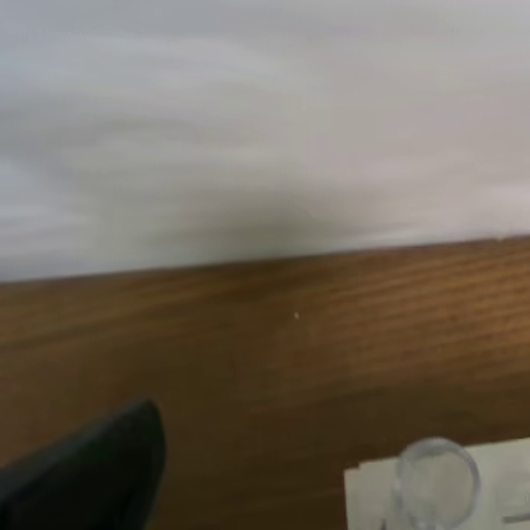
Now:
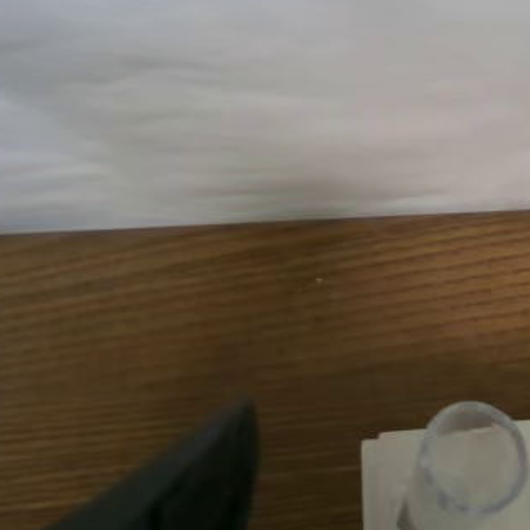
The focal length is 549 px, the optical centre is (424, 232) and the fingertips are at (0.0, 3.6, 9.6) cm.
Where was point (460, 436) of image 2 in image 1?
[428, 463]
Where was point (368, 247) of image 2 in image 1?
[342, 281]
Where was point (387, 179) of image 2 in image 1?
[357, 218]
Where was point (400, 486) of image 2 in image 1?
[379, 511]
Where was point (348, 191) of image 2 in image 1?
[321, 230]
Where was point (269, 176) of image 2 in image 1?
[246, 220]
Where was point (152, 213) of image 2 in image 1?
[134, 258]
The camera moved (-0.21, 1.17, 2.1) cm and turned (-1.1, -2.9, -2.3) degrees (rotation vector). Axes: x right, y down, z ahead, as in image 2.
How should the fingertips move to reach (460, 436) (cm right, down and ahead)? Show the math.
Same point in image 1: (428, 463)
Lens distortion: small, but the shift is too small to rely on once the turn is undone
Depth by eye ≈ 11.2 cm
Right of the camera = (x - centre x) × depth / focal length = (460 - 424) × 11.2 / 549 = 0.7 cm
Down from the camera = (y - centre y) × depth / focal length = (436 - 232) × 11.2 / 549 = 4.2 cm
From the fingertips = (right, down, depth) - fingertips = (0.7, 4.2, 11.2) - (0.0, 3.6, 9.6) = (0.7, 0.6, 1.6) cm
Between the fingers? maybe
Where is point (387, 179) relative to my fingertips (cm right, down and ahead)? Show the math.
Same point in image 1: (357, 218)
Lens distortion: small
Without the rotation = (357, 218) rotated by (1.1, 2.9, 2.3) degrees = (386, 205)
Shift in y = 205 - 179 = 26 px
Pixels from centre = 205 - 232 = -27 px
Depth = (focal length × move down - pixels from centre × move ahead) / shift = (549 × 1.17 - (-27) × 2.1) / 26 = (642.33 - (-56.7)) / 26 = 699.03 / 26 = 26.9 cm
Right of the camera = (x - centre x) × depth / focal length = (387 - 424) × 26.9 / 549 = -1.8 cm
Down from the camera = (y - centre y) × depth / focal length = (179 - 232) × 26.9 / 549 = -2.6 cm
From the fingertips = (right, down, depth) - fingertips = (-1.8, -2.6, 26.9) - (0.0, 3.6, 9.6) = (-1.8, -6.2, 17.3) cm
Between the fingers? no
